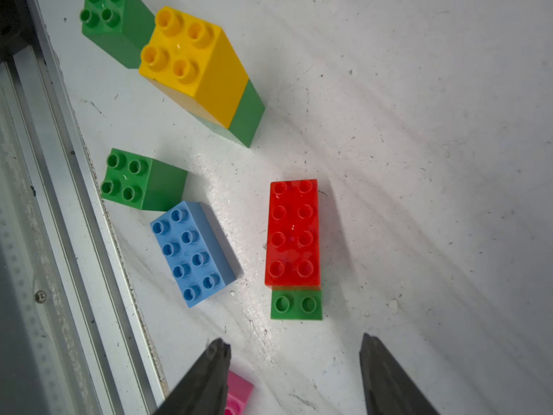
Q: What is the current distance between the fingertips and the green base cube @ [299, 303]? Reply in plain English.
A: The straight-line distance between the gripper tips and the green base cube @ [299, 303] is 0.050 m.
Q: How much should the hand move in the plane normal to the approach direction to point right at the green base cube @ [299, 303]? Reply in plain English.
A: The in-plane displacement from the gripper axis to the green base cube @ [299, 303] amounts to 0.002 m to the right and 0.021 m down.
